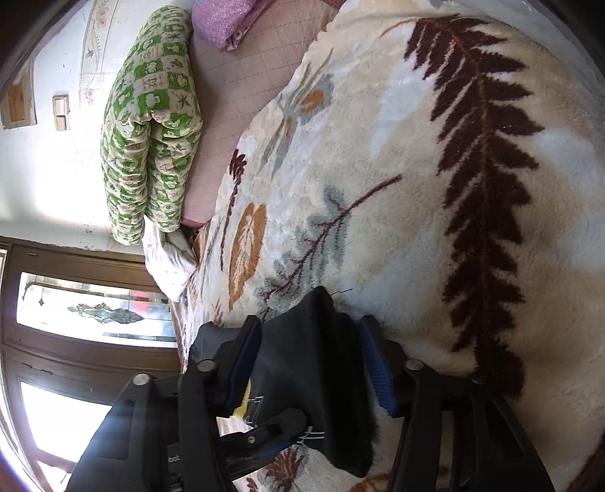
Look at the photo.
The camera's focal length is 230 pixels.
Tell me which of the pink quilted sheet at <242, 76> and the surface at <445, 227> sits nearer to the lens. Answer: the surface at <445, 227>
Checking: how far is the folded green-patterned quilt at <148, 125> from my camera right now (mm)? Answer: 235 mm
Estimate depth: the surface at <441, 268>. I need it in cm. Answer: 8.3 cm
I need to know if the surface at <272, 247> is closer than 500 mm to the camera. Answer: yes
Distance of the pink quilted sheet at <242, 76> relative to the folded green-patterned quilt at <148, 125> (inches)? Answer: 6.2 in
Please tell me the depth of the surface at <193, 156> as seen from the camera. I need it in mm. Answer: 371 mm
